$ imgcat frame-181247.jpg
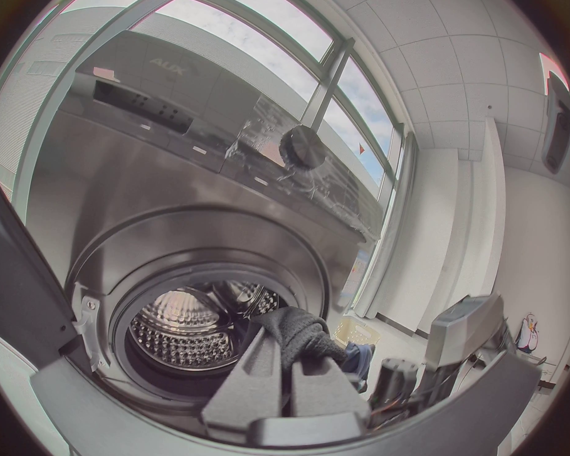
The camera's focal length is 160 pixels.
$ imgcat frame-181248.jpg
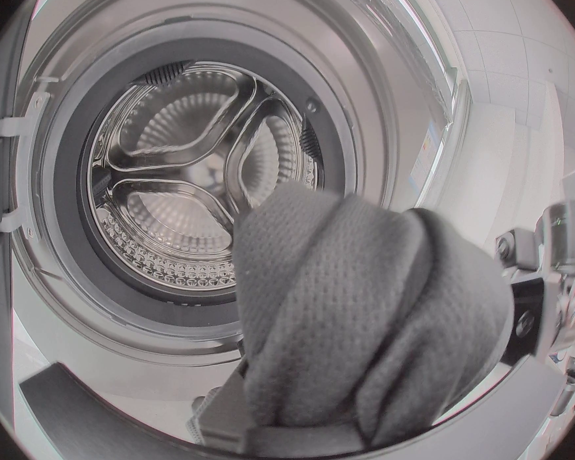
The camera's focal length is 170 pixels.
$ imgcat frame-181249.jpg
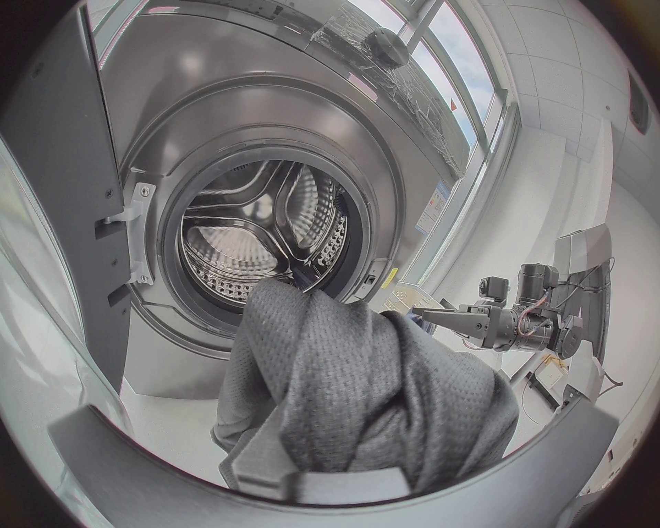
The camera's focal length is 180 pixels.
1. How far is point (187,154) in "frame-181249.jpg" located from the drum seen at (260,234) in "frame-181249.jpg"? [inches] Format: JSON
{"result_in": 14.7}
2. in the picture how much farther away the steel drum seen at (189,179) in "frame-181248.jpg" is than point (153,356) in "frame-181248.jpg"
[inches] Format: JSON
{"result_in": 7.3}
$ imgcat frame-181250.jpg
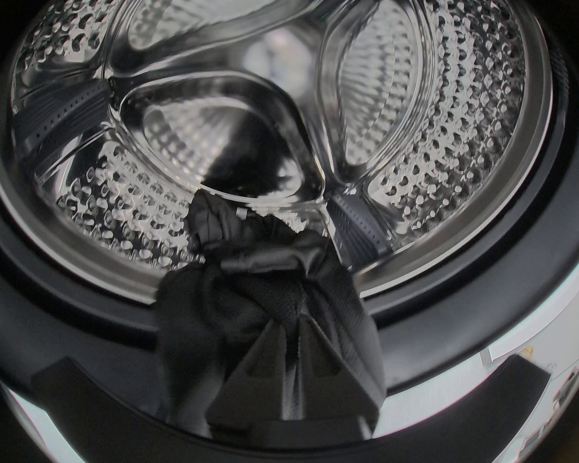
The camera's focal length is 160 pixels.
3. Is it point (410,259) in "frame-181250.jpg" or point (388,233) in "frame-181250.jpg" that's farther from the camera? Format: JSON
{"result": "point (388,233) in \"frame-181250.jpg\""}
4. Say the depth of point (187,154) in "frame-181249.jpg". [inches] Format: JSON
{"result_in": 5.2}
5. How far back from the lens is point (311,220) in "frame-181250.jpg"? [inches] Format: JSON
{"result_in": 12.6}
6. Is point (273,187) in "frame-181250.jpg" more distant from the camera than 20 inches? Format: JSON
{"result": false}
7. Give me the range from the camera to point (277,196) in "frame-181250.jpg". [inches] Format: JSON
{"result_in": 13.0}
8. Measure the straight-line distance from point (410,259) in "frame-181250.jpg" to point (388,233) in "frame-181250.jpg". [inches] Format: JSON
{"result_in": 5.1}
